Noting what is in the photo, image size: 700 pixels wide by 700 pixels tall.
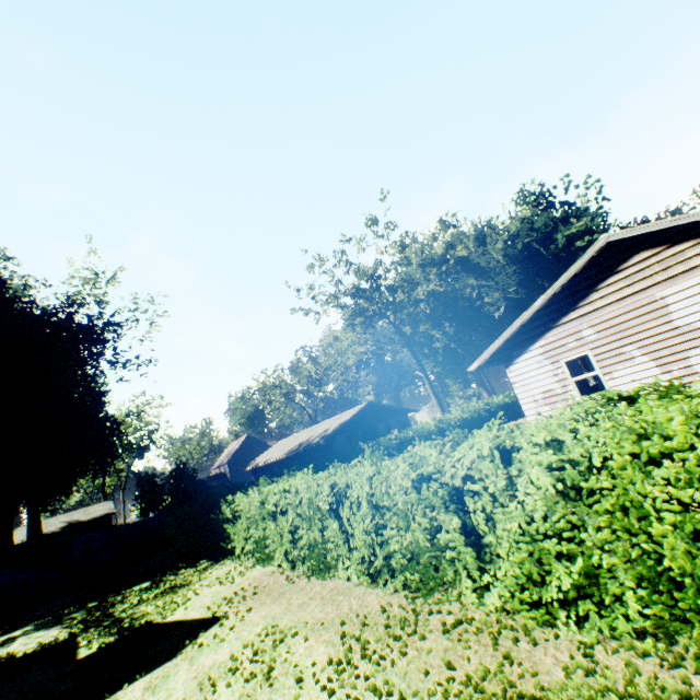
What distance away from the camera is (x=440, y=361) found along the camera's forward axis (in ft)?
240

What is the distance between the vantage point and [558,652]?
3.88 metres

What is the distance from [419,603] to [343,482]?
2.78 m

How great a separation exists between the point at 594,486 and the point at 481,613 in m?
2.68

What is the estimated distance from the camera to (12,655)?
9.78 meters

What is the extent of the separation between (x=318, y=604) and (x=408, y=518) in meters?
2.87

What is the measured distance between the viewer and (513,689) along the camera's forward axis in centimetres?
354

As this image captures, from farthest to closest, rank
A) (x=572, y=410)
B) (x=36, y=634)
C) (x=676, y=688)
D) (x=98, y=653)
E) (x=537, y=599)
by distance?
1. (x=36, y=634)
2. (x=98, y=653)
3. (x=572, y=410)
4. (x=537, y=599)
5. (x=676, y=688)

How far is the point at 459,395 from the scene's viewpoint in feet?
236

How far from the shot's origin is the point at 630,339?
37.0 ft

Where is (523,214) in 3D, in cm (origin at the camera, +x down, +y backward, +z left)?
(-2774, -7188, -3560)

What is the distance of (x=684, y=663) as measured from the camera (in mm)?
3268

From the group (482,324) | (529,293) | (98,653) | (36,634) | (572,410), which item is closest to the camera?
(572,410)

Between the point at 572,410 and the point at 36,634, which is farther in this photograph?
the point at 36,634

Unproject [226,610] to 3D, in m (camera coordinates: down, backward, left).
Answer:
(6.21, -8.34, 2.93)

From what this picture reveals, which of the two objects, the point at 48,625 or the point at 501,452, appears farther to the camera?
the point at 48,625

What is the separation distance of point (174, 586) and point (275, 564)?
449 centimetres

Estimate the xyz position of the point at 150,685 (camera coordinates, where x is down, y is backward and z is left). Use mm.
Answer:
(5878, -6137, 3500)

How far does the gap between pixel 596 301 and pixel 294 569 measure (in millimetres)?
12838

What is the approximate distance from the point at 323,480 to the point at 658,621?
6786 mm

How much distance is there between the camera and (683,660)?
330 cm

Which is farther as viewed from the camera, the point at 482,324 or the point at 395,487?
the point at 482,324

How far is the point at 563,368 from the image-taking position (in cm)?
1286
